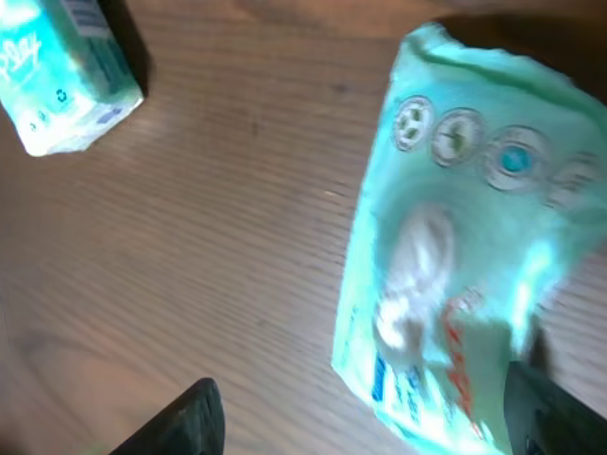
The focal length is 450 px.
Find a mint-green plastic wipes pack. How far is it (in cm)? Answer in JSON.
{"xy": [515, 173], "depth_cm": 9.6}
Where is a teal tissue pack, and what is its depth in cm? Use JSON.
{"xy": [50, 54], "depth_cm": 16.2}
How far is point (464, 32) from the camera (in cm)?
12.5
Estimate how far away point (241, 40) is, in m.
0.158
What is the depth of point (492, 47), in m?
0.123
